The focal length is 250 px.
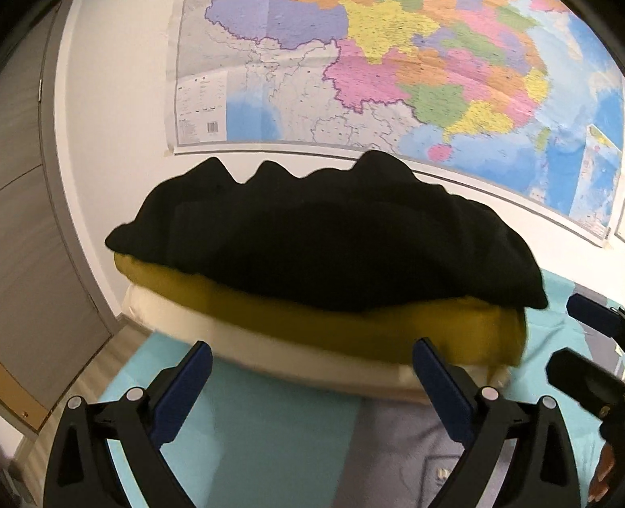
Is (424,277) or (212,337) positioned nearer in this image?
(424,277)

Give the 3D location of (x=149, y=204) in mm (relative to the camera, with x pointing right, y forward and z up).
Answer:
(-168, 210, 54)

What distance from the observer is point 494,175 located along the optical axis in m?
0.272

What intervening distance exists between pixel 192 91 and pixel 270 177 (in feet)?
0.916

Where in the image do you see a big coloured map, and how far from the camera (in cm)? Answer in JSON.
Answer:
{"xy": [391, 76], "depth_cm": 25.5}

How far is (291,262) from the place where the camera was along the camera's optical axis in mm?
154

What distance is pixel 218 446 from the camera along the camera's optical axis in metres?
0.134

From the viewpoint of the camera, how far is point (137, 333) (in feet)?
3.037

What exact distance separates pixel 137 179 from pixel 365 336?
2.087ft

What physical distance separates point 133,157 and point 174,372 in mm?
615

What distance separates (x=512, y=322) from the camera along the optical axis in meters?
0.141

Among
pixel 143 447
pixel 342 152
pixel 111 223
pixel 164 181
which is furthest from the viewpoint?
pixel 111 223

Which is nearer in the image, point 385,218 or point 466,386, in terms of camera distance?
point 466,386

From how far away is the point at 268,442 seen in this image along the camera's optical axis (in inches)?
5.65

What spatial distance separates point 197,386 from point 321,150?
33.7cm

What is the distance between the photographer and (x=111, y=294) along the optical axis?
0.874 meters

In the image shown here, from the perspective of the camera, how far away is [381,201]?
18.4 cm

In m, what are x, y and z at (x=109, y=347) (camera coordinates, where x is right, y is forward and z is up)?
(-1.004, 0.840, -0.440)
